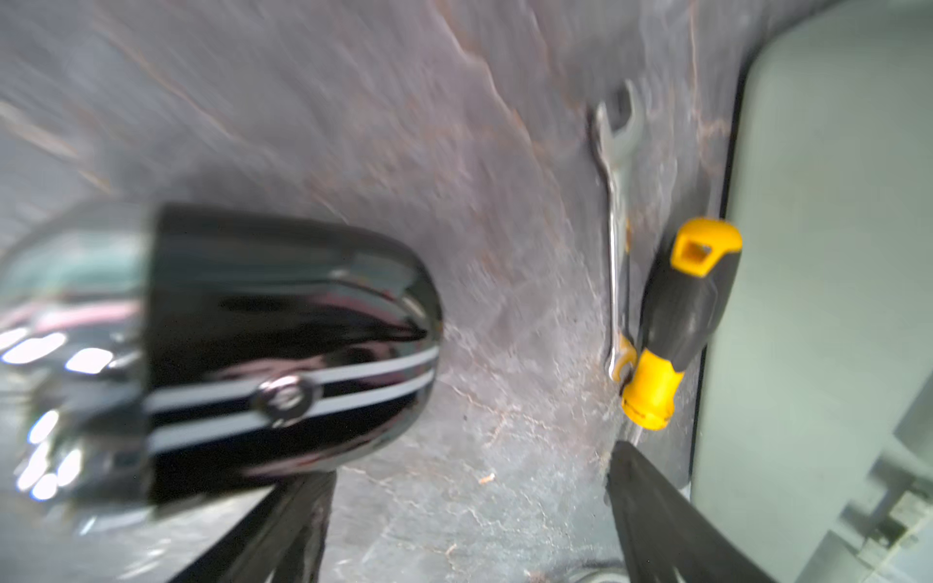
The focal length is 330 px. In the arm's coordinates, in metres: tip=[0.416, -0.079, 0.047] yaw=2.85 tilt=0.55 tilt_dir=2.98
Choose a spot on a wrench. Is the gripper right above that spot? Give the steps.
Wrench: at (617, 146)
Going straight down, the gripper lands at: (425, 397)
Error right in the image ≈ 0.082 m
Error up in the image ≈ 0.080 m
Image right, in the arm's axes = (cos(yaw), sin(yaw)) = (cos(2.85), sin(2.85)) = (-0.958, 0.287)
Image up, in the arm's axes = (-sin(yaw), cos(yaw)) = (-0.287, -0.958)
Move = error right · image right + error up · image up = 0.082 · (-0.958, 0.287) + 0.080 · (-0.287, -0.958) = (-0.102, -0.053) m
Goal = tip + move = (0.416, -0.079) + (-0.102, -0.053) = (0.314, -0.132) m
Length of the move = √((-0.102)² + (-0.053)²) = 0.115 m
Lined up (within 0.02 m)? 0.115 ≥ 0.02, so no
